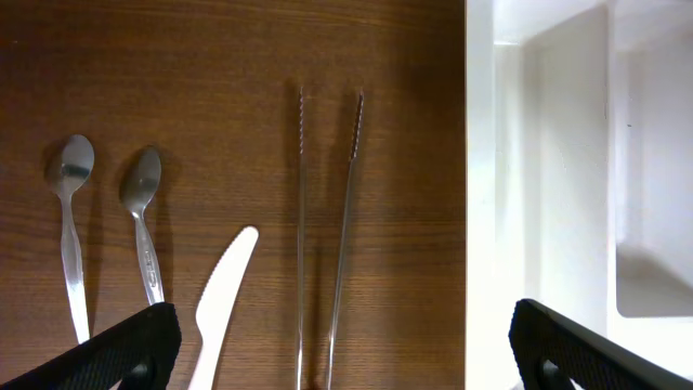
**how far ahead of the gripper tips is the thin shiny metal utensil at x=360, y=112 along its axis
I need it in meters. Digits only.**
0.178

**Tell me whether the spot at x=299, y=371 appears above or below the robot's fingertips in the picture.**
Below.

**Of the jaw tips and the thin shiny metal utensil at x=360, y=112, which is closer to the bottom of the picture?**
The jaw tips.

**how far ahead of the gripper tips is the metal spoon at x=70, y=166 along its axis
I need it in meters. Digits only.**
0.144

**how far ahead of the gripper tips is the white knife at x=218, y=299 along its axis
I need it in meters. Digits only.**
0.111

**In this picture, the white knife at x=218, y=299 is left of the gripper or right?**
left

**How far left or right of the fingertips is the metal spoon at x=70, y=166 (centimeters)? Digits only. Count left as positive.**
+18.2

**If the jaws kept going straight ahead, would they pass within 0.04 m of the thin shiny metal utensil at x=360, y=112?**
Yep.

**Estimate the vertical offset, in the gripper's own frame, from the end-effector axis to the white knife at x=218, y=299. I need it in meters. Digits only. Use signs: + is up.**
-0.095

